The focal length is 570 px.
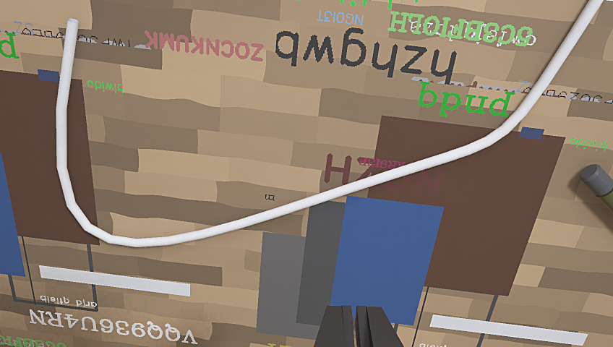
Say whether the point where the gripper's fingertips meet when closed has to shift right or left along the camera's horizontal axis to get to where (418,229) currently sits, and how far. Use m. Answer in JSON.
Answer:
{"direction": "right", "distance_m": 0.040}

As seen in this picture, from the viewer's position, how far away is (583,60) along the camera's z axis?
8.26 inches

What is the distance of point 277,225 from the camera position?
0.845ft

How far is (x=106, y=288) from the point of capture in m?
0.28

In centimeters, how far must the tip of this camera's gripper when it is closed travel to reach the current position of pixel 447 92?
12.4

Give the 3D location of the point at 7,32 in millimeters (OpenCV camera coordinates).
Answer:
(-117, -55, 222)

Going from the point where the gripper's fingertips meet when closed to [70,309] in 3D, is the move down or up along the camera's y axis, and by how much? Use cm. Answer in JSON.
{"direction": "down", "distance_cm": 4.0}

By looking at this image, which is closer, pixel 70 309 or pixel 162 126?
pixel 162 126

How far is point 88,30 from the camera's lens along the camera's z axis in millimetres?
219

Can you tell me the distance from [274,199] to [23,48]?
0.388 ft

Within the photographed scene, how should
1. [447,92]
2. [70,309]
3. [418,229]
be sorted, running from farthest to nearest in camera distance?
[70,309] → [418,229] → [447,92]

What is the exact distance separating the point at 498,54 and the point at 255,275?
0.483 ft

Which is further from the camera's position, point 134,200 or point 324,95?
point 134,200

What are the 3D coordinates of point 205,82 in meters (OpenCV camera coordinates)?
(-0.040, -0.036, 0.226)

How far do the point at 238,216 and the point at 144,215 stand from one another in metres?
0.04

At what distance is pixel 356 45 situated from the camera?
21.4 cm

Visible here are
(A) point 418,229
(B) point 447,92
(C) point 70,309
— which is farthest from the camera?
(C) point 70,309

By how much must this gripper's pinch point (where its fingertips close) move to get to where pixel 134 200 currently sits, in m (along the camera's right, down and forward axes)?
(-0.088, -0.018, 0.134)

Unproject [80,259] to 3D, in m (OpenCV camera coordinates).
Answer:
(-0.110, 0.042, 0.276)

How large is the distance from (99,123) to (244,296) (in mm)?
108

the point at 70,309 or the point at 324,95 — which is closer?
the point at 324,95

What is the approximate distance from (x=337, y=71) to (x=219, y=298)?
13.2cm

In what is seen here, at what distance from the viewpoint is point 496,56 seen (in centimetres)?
21.2

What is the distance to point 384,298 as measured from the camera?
0.899 ft

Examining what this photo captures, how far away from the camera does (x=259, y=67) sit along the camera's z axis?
22.1cm

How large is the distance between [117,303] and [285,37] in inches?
6.51

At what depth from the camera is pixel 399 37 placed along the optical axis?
0.692ft
